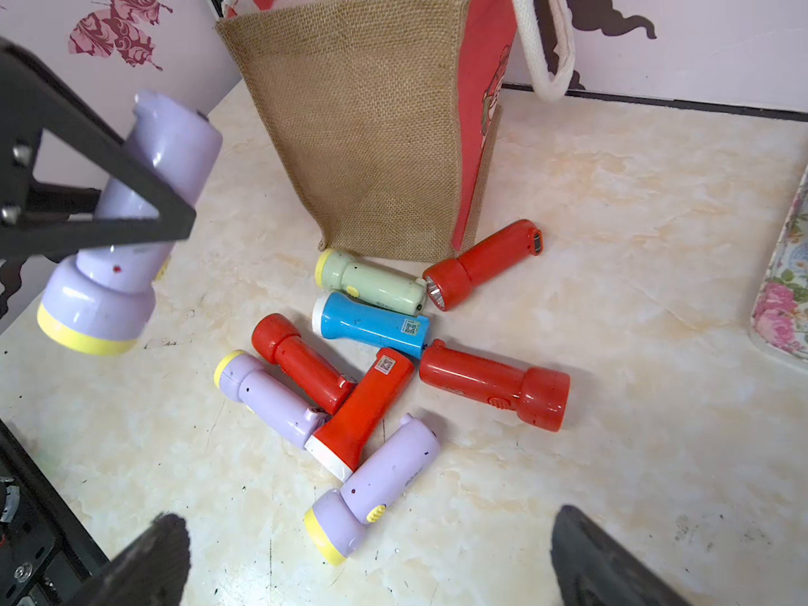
the depth move for the lilac flashlight at (101,291) to reach the tan burlap tote bag at (369,144), relative to the camera, is farther
Gripper direction (vertical, image) to get away from the lilac flashlight at (101,291): down.
The side of the image the tan burlap tote bag at (369,144) must move toward to reach the lilac flashlight at (101,291) is the left.
Looking at the image, the lilac flashlight at (101,291) is positioned relative to the tan burlap tote bag at (369,144) in this vertical direction: down.
